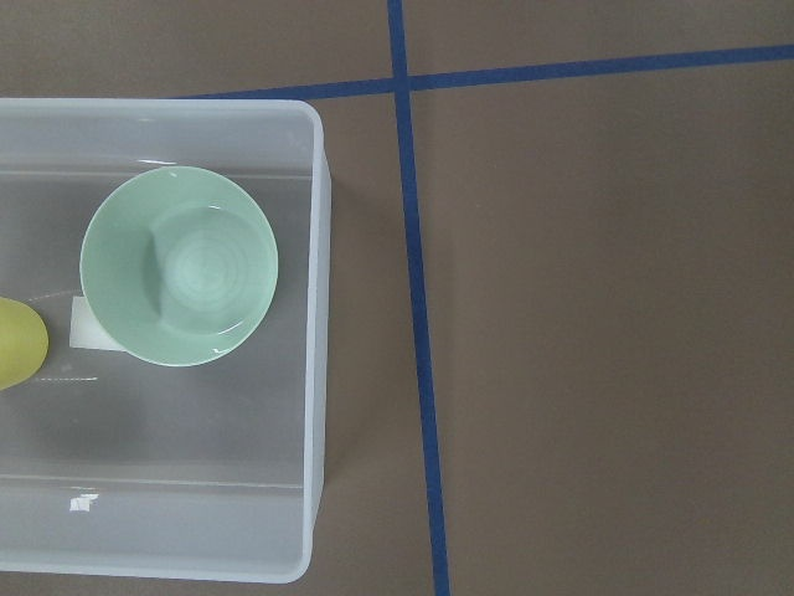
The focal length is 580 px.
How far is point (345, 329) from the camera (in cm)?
38.4
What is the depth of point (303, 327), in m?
0.385
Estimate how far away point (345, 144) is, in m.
0.386
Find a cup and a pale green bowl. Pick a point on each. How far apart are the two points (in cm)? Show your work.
Cup: pixel (22, 332), depth ≈ 36.3 cm
Pale green bowl: pixel (180, 255), depth ≈ 38.7 cm
Offset in the image plane ≈ 10.4 cm
Depth offset = 38.7 - 36.3 = 2.4 cm
Distance = √(offset in the image plane² + depth offset²) = √(10.4² + 2.4²) = 10.7 cm
